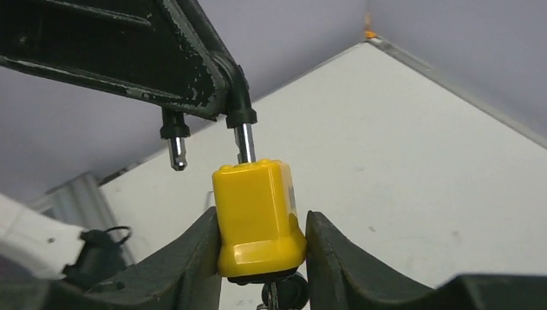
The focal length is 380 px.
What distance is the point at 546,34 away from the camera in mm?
612

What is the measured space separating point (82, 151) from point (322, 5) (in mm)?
591

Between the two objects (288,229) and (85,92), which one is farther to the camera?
(85,92)

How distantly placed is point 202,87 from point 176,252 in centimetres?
5.2

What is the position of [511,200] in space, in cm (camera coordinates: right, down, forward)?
(39.3, 7.4, 61.3)

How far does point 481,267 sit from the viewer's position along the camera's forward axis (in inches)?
21.44

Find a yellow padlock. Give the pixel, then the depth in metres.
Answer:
(257, 216), 0.119 metres

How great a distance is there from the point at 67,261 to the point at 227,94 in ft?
1.397

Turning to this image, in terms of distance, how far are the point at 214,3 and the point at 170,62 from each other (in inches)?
24.79

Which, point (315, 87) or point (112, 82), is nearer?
point (112, 82)

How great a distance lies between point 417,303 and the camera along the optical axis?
0.042 m

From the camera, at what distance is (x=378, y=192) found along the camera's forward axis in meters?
0.652

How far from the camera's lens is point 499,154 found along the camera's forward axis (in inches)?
26.60

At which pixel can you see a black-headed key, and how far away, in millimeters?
(289, 295), 124 millimeters

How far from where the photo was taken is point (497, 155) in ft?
2.219

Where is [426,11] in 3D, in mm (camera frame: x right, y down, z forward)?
(318, -298, 794)

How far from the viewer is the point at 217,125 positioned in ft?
2.653

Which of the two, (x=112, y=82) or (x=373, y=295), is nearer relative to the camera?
(x=373, y=295)

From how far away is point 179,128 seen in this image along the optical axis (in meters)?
0.132

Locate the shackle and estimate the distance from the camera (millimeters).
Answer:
(240,114), 124 millimeters
